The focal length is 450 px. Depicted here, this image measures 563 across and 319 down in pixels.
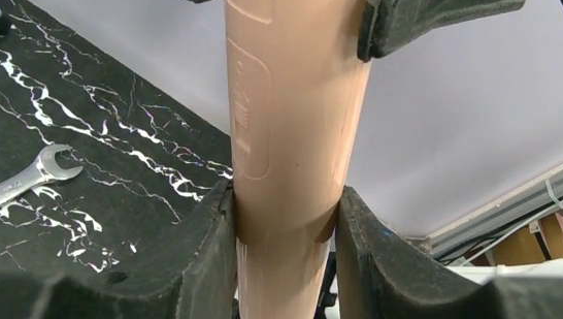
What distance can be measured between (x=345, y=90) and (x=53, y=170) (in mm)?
433

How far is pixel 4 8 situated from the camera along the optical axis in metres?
0.529

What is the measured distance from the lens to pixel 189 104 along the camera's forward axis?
628 mm

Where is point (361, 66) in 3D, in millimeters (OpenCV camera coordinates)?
(17, -20, 96)

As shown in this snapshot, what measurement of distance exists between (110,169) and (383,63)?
0.349 metres

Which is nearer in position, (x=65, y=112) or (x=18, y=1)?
(x=65, y=112)

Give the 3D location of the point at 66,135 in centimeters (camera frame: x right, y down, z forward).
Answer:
(-23.5, -2.6, 49.2)

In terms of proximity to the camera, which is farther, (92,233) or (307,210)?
(92,233)

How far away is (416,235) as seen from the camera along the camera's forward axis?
2.503 ft

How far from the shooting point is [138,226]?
488 millimetres

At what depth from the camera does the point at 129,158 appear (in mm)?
525

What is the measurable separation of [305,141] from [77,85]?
0.506m

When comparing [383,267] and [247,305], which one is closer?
[383,267]

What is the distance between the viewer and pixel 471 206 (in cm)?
69.2

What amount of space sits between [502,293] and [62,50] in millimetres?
605

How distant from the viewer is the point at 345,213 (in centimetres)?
11.7

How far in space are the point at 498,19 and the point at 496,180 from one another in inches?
10.02

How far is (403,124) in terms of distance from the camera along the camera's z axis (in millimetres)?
613

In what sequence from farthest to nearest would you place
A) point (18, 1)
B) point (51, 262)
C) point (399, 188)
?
1. point (399, 188)
2. point (18, 1)
3. point (51, 262)

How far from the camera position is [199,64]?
604 millimetres

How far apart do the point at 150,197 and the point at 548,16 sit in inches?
19.28

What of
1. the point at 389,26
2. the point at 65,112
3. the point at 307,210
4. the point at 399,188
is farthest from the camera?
the point at 399,188

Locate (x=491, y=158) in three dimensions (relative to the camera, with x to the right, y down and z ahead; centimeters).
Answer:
(29.7, -0.2, 62.1)
